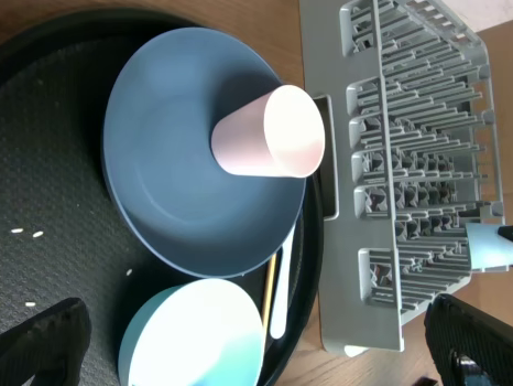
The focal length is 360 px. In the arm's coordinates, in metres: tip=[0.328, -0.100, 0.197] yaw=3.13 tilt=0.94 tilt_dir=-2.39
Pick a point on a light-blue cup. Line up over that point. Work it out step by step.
Light-blue cup: pixel (194, 334)
Where the gripper would land: (44, 265)
Gap right in the picture ≈ 0.118 m
Gap up in the picture ≈ -0.064 m
Picture right, in the arm's axes = (cos(yaw), sin(yaw)) = (cos(3.13), sin(3.13)) = (-1.000, 0.012)
Picture up, in the arm's axes = (-sin(yaw), cos(yaw)) = (-0.012, -1.000)
Move = gap right × picture right + gap up × picture up = 0.118 × (-1.000, 0.012) + (-0.064) × (-0.012, -1.000) = (-0.117, 0.065) m
Goal = tip + move = (0.328, -0.100) + (-0.117, 0.065) = (0.211, -0.035) m
Distance to move = √((-0.117)² + 0.065²) = 0.134 m
Lined up already (within 0.02 m)? 0.134 ≥ 0.02, so no
